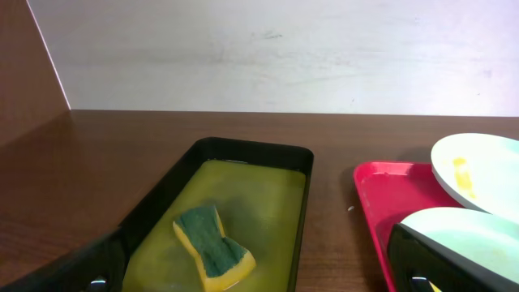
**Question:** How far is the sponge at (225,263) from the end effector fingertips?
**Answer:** roughly 180 millimeters

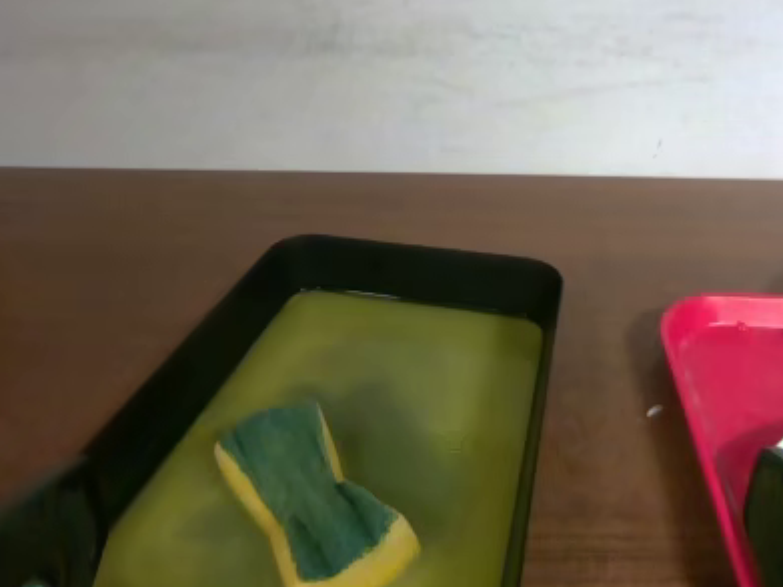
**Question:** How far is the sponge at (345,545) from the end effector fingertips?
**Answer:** roughly 180 millimeters

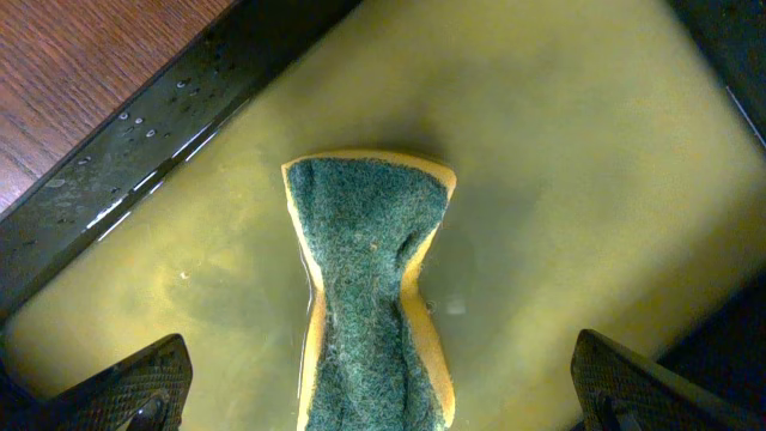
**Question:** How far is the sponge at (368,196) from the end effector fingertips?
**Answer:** roughly 44 millimeters

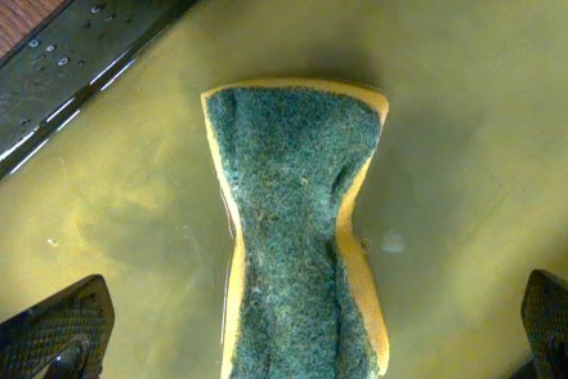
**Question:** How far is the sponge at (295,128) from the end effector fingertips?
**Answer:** roughly 43 millimeters

